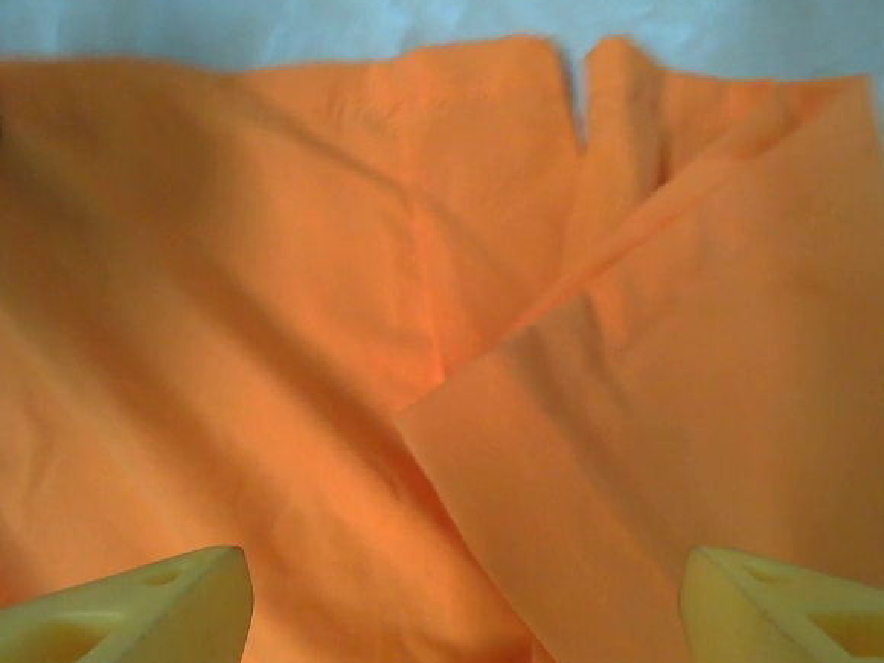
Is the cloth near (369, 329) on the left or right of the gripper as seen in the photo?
The lateral correction needed for the cloth near (369, 329) is to the left.
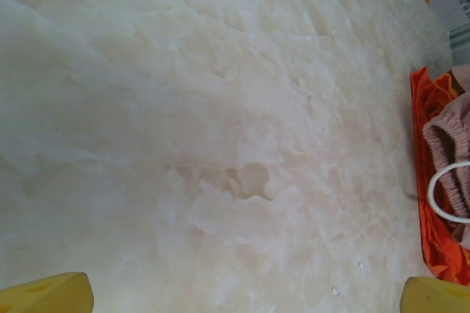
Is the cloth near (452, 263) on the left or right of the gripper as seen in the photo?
The lateral correction needed for the cloth near (452, 263) is to the right.
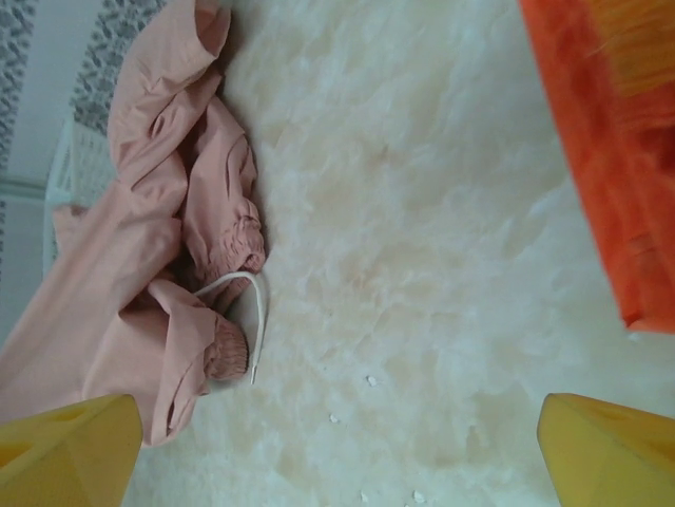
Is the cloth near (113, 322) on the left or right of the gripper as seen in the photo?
The lateral correction needed for the cloth near (113, 322) is to the left.
